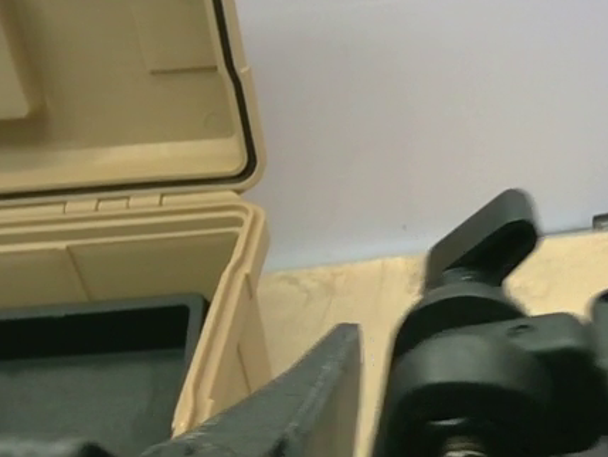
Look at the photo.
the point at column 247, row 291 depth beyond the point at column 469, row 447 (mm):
224
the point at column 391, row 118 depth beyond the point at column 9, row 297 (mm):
153
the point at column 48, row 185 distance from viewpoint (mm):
407
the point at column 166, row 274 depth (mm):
400
